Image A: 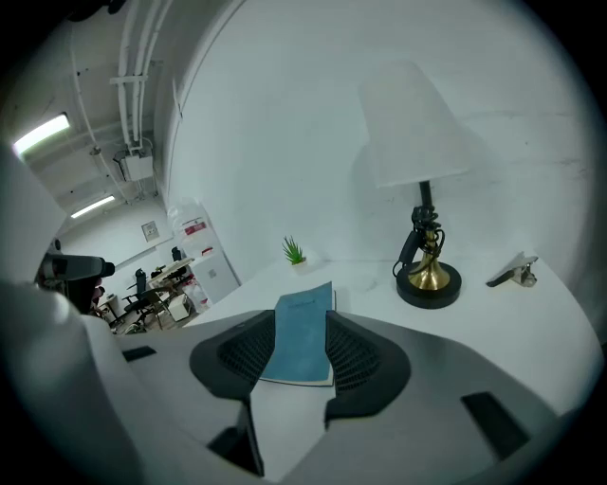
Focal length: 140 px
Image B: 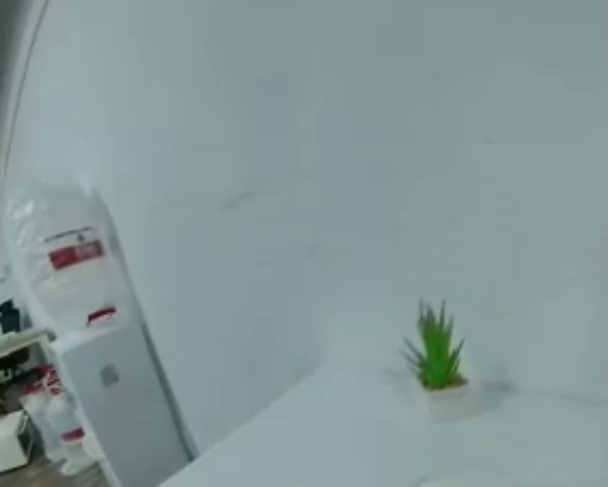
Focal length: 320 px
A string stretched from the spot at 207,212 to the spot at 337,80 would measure 35.4 cm.
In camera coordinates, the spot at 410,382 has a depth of 42.5 cm.
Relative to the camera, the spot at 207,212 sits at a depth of 66.3 cm.
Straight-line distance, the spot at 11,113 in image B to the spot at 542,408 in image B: 274.8 cm.
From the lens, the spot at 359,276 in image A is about 35.7 cm away.
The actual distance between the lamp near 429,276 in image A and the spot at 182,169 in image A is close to 194.3 cm.
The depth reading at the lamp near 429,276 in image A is 21.2 cm.
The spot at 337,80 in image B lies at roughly 45.3 cm from the camera.
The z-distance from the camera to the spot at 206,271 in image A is 101.0 cm.
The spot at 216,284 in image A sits 105.5 cm from the camera.
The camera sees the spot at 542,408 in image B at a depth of 31.0 cm.
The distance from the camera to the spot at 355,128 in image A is 28.0 cm.
